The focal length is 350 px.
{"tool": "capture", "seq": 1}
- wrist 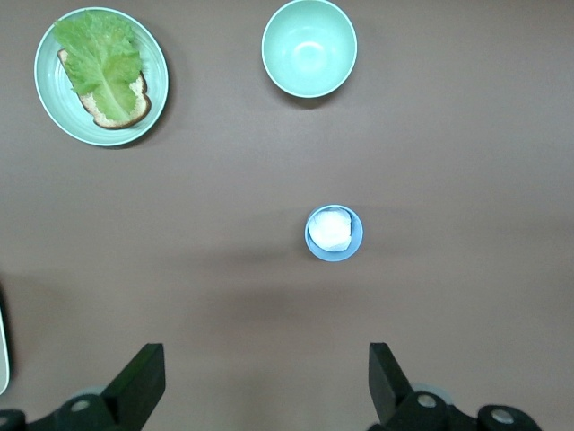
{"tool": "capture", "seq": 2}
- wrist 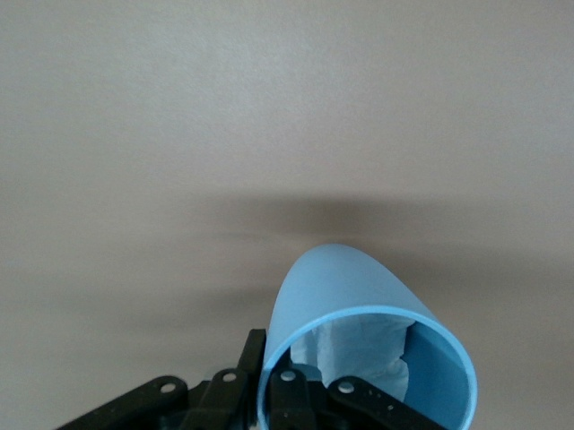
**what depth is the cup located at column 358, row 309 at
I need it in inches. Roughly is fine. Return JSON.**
{"estimate_in": 5}

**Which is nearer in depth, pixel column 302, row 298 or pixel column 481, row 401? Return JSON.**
{"estimate": "pixel column 302, row 298"}

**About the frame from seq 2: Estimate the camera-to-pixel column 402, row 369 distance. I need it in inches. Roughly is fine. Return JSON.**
{"estimate_in": 7}

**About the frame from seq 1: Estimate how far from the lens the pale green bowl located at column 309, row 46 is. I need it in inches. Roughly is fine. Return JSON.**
{"estimate_in": 21}

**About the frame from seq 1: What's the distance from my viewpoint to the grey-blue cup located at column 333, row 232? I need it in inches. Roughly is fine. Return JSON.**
{"estimate_in": 21}

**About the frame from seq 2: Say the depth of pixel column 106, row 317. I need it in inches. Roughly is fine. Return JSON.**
{"estimate_in": 11}

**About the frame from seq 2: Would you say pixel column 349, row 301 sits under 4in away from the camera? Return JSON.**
{"estimate": false}

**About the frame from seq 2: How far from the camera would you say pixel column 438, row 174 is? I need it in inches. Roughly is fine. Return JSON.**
{"estimate_in": 10}

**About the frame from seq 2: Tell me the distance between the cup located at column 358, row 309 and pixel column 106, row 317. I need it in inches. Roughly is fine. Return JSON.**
{"estimate_in": 10}

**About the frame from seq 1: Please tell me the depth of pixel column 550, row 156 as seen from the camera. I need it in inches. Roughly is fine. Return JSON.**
{"estimate_in": 22}

